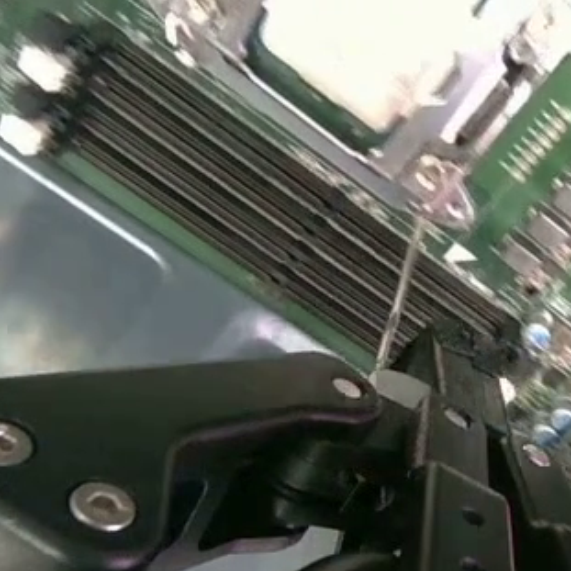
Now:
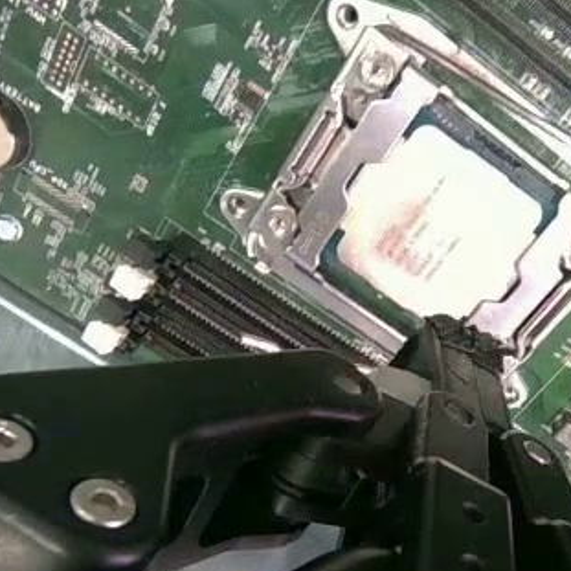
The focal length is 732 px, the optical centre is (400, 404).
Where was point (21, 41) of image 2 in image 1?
out of view
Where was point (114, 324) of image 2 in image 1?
[32, 118]
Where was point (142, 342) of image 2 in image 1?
[69, 147]
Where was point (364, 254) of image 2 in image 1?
[291, 40]
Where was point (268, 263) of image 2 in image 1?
[195, 55]
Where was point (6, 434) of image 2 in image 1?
on the gripper
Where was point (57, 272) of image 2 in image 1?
out of view
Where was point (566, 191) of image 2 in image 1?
out of view
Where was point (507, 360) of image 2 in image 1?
[450, 169]
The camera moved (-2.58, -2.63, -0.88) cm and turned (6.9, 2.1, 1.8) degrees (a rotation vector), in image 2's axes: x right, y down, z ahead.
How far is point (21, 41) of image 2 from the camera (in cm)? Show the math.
Match in image 1: out of view, so can't triangulate
Depth by eye ≈ 18.2 cm
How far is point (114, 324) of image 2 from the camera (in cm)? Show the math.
Match in image 1: (32, 118)
Lens distortion: small
With the camera's turn undone = (32, 118) rotated by (-6.9, -2.1, -1.8) degrees = (5, 223)
Parallax in x = 5 − 114 = -109 px
Pixels from centre = 5 − 400 = -395 px
Depth = (focal length × move right − pixels from centre × move ahead) ÷ parallax = (732 × (-2.58) − (-395) × (-0.88)) ÷ (-109) = (-1888.56 − 347.6) ÷ (-109) = -2236.16 ÷ (-109) = 20.5 cm
